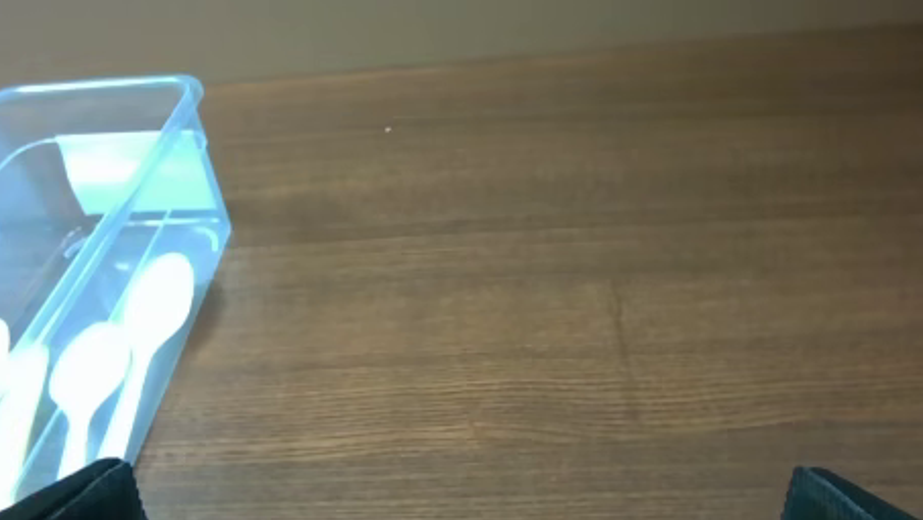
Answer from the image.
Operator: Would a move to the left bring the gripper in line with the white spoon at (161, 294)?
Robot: Yes.
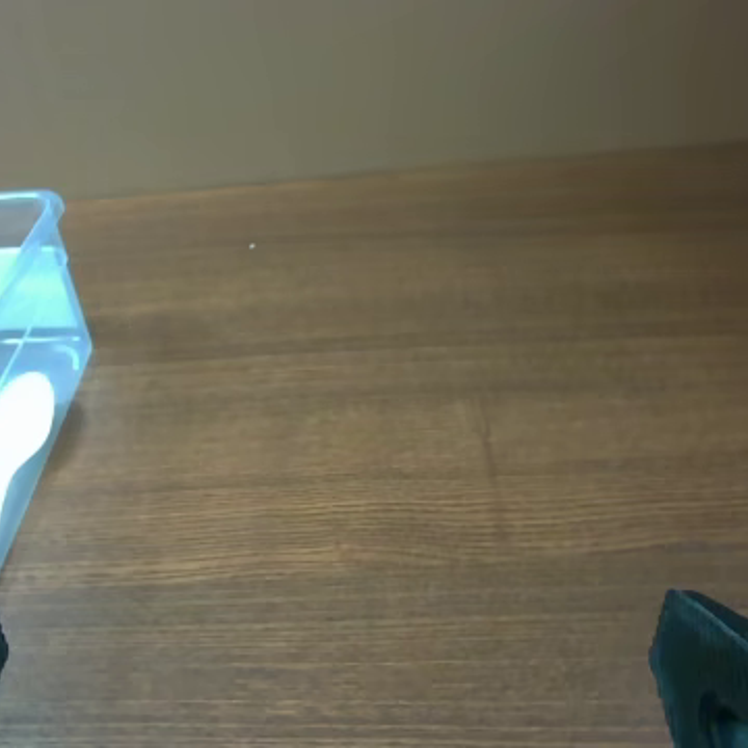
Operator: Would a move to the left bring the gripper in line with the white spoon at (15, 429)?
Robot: Yes.
